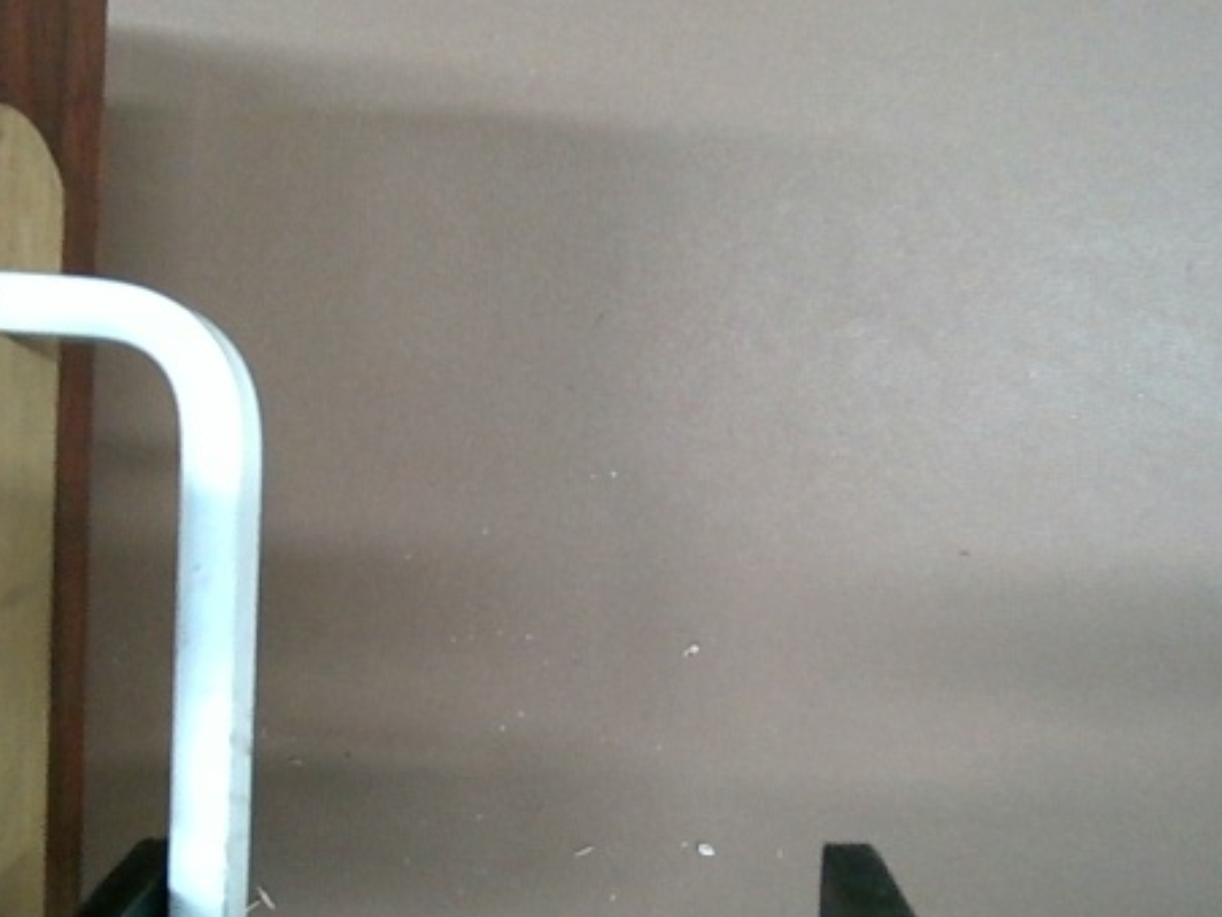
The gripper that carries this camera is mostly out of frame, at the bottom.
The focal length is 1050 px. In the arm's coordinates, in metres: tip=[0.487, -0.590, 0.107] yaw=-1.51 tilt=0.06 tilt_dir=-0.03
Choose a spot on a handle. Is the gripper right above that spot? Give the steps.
Handle: pixel (217, 654)
Spot straight below the gripper: (537, 724)
Offset right in the image ≈ -0.032 m
Offset up in the image ≈ 0.045 m
Image right, in the arm's axes = (cos(yaw), sin(yaw)) = (cos(-1.51), sin(-1.51)) = (0.061, -0.998)
Image up, in the arm's axes = (-sin(yaw), cos(yaw)) = (0.998, 0.061)
Move = offset right * image right + offset up * image up = -0.032 * (0.061, -0.998) + 0.045 * (0.998, 0.061) = (0.043, 0.035) m
New position = tip + move = (0.487, -0.590) + (0.043, 0.035) = (0.530, -0.555) m
Length of the move = sqrt(0.043^2 + 0.035^2) = 0.055 m
Lined up (within 0.02 m)? 0.055 >= 0.02, so no
